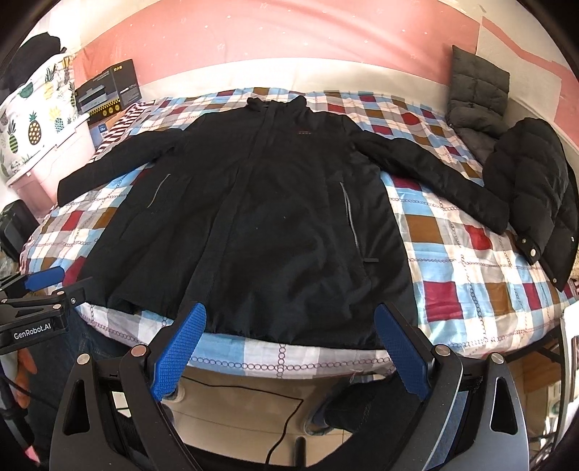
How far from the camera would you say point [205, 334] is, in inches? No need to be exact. Close to 9 inches.
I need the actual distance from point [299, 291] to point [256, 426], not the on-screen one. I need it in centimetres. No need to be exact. Close to 53 centimetres.
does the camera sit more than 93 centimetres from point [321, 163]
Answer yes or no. no
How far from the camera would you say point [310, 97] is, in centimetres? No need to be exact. Looks like 76 centimetres.
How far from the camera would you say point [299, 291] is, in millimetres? Around 230 millimetres.
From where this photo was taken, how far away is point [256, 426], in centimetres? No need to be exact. About 46 centimetres.
